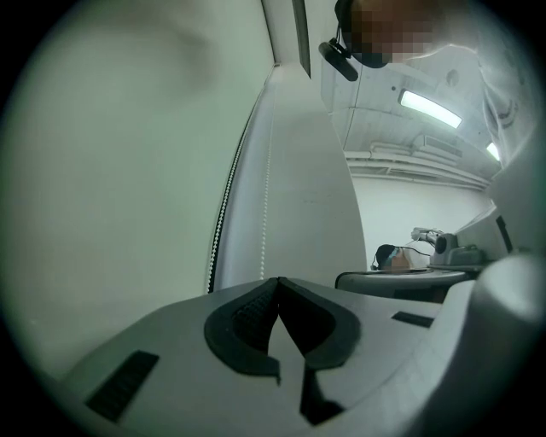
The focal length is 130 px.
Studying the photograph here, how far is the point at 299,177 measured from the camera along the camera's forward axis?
0.715 feet

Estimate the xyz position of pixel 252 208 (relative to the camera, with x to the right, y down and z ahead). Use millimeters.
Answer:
(-37, -14, 213)

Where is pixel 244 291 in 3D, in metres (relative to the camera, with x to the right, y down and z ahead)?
(-0.020, 0.051, 0.080)

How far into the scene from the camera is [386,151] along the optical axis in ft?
4.42

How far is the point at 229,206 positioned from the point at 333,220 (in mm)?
172

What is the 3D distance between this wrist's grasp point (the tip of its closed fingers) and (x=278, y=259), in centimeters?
6.6

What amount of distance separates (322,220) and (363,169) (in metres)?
2.11

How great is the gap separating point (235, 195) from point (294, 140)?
6.92 inches

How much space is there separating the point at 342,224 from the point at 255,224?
0.13 metres

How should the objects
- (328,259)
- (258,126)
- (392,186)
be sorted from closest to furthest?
(328,259) < (258,126) < (392,186)

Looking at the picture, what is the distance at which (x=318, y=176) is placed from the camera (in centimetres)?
21.1

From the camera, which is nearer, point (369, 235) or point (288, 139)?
point (288, 139)

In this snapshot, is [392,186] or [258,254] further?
[392,186]

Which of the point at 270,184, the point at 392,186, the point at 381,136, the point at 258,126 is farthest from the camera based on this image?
the point at 392,186

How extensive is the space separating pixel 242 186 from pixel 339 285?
0.21 m

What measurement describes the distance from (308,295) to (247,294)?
0.130ft

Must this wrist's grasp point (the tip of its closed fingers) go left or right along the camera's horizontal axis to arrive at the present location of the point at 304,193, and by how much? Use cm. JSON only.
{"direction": "right", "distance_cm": 4.1}

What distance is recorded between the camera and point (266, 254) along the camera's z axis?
181 millimetres

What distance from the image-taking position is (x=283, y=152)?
247 millimetres

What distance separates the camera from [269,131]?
0.937ft

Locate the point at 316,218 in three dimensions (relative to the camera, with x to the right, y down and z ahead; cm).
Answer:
(6.2, 0.2, 18.6)

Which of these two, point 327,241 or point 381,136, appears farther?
point 381,136

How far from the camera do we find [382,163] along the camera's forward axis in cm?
145.0

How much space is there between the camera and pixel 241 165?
25.4 cm

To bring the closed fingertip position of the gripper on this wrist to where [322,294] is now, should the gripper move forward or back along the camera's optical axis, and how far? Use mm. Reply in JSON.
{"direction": "back", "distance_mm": 37}

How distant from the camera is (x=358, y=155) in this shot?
1.42 m

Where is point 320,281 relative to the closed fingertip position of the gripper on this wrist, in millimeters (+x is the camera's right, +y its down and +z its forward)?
(53, 31, 44)
